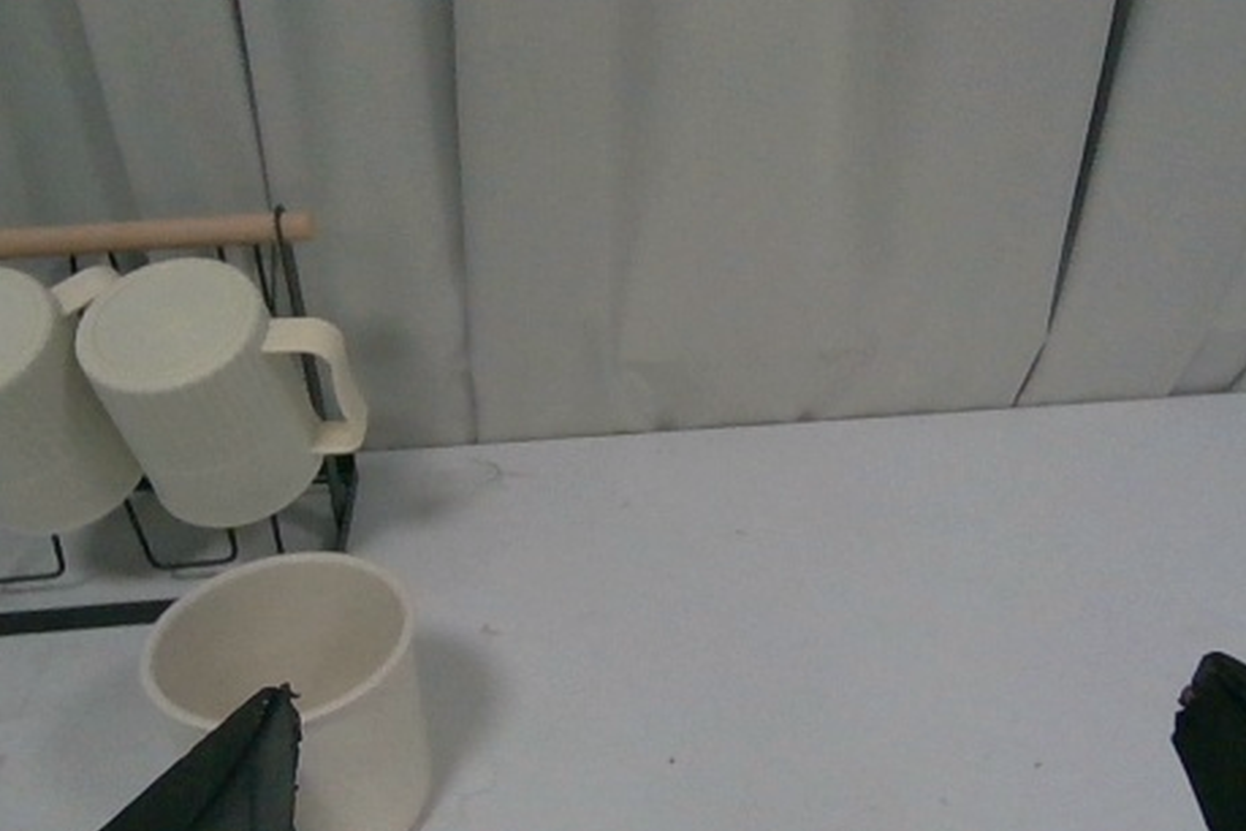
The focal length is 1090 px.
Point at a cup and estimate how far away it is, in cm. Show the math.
Pixel: (318, 625)
Edge pixels: (211, 580), (425, 799)
Span in the image = sqrt((425 - 211)**2 + (799 - 580)**2) = 306 px
Actual span ~ 11.4 cm
Depth = focal length * actual span / span in the image = 1090 * 11.4 / 306 = 40.6 cm
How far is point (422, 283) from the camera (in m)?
0.58
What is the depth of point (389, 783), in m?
0.38
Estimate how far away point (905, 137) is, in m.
0.56
